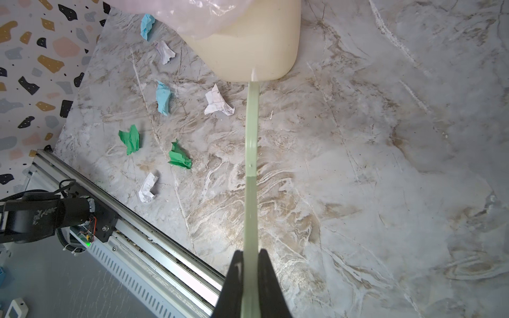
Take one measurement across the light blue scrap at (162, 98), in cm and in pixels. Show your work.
True size ≈ 6.8 cm
Opposite edges: (161, 113), (164, 84)
Size in the image = √((164 − 161)² + (113 − 84)²) = 29 px
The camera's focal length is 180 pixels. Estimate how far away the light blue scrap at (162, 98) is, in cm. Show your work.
Distance = focal length × true size ÷ size in the image = 180 × 6.8 ÷ 29 = 42.2 cm
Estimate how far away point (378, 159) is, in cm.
29.5
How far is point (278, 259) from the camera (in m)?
0.319
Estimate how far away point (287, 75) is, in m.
0.361
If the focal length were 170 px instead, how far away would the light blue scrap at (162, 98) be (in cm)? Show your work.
Distance = focal length × true size ÷ size in the image = 170 × 6.8 ÷ 29 = 39.9 cm
